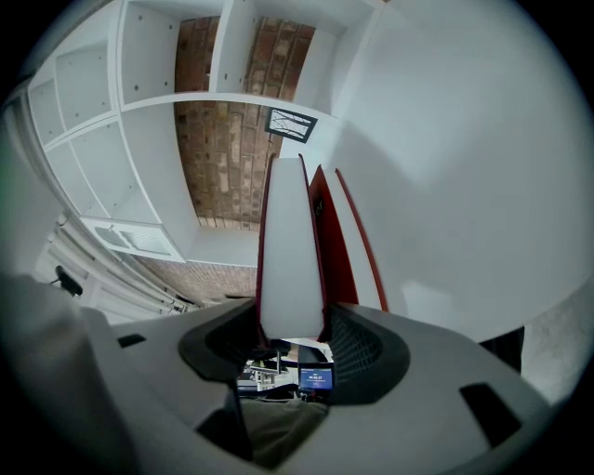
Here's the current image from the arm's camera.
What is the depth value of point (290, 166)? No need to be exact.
136 millimeters

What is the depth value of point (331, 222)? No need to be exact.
166 millimeters

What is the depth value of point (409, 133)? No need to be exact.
93 millimeters

